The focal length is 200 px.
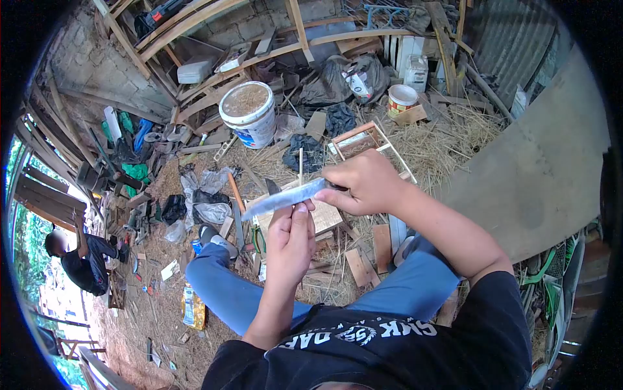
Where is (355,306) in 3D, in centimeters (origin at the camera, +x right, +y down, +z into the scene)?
(12.4, 31.3, 50.6)

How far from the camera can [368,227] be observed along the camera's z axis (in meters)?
0.937

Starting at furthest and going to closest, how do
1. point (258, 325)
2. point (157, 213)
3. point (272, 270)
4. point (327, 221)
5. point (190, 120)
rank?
point (190, 120)
point (157, 213)
point (327, 221)
point (258, 325)
point (272, 270)

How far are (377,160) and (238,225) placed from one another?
969 millimetres

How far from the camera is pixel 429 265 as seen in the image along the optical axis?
0.344 metres

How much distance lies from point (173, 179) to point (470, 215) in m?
1.759

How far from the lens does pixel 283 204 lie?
25.2 cm

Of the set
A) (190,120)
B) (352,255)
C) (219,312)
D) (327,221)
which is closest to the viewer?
(219,312)

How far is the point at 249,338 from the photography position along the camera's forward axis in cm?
30.7

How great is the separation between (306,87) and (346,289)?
4.121 feet

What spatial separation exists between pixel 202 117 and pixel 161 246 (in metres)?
1.048

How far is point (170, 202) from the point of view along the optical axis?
1056 mm

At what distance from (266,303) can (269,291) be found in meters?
0.026

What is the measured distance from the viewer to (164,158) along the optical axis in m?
1.306

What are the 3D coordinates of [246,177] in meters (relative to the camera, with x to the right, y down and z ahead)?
(-0.393, -0.123, 1.146)

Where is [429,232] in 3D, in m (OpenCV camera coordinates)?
(0.182, 0.053, 0.268)

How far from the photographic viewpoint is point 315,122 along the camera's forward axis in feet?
3.782

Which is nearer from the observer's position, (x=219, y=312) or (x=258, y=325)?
(x=258, y=325)

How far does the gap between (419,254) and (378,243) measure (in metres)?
0.529

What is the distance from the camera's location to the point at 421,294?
334 mm

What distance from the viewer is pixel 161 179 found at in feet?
3.800

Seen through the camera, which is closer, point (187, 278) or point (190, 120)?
point (187, 278)

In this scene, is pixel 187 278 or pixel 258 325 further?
pixel 187 278
